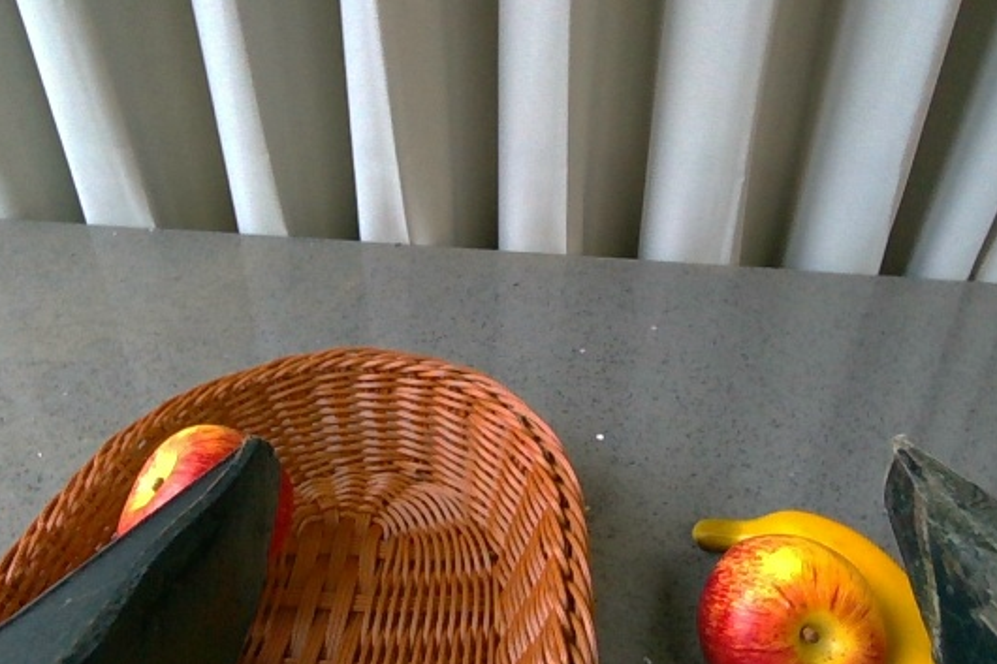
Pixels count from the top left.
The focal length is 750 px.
### wrist view, how much up or down to line the jaws with the brown basket at (426, 612) (centimetres)? Roughly is fine.
Down: 23 cm

### wrist view, how much up or down to line the jaws with the red apple at (794, 644) (centimetres)? Roughly is fine.
Down: 19 cm

### Going 5 cm along the direction the fingers point: short of the red apple at (794, 644) still? Reply YES or NO.
YES

### If we only count the gripper's forward direction, how far is the brown basket at (426, 612) from the fingertips (centimetres)? Roughly is fine.
15 cm

### Relative to my gripper, is the red apple at (794, 644) on the left or the right?
Right

